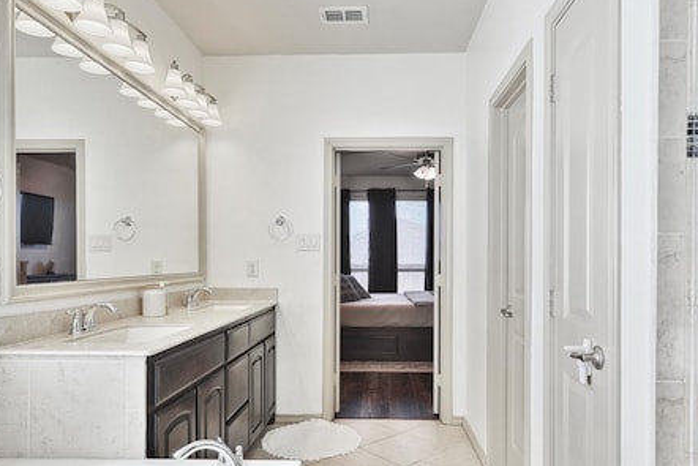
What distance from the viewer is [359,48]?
3.56 metres

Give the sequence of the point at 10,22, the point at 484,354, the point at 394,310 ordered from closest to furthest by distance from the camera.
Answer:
the point at 10,22 → the point at 484,354 → the point at 394,310

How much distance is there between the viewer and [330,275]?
3.56 metres

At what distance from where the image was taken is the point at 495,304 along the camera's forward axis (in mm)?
2676

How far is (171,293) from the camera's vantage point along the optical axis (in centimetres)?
310

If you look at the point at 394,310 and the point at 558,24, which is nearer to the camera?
the point at 558,24

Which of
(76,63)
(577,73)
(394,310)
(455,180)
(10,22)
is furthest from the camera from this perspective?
(394,310)

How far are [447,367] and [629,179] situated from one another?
254cm

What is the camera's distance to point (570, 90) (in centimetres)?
158

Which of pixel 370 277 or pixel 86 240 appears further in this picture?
pixel 370 277

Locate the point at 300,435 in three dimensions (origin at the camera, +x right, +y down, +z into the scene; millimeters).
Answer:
(-319, 1355, 3199)

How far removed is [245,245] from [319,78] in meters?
1.36

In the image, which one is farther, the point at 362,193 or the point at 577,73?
the point at 362,193

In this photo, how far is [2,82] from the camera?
178 cm

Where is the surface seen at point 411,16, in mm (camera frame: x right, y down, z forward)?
(396, -1352, 3089)

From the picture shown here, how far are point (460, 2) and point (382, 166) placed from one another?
4160 mm

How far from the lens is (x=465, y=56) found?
3587 mm

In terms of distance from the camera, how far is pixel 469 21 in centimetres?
313

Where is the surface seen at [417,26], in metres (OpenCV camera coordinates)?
(0.45, -1.34, 3.21)

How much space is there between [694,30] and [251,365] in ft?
8.66

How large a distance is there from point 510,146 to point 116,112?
6.75 feet

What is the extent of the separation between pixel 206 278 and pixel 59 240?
1544mm

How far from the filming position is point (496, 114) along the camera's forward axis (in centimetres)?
265
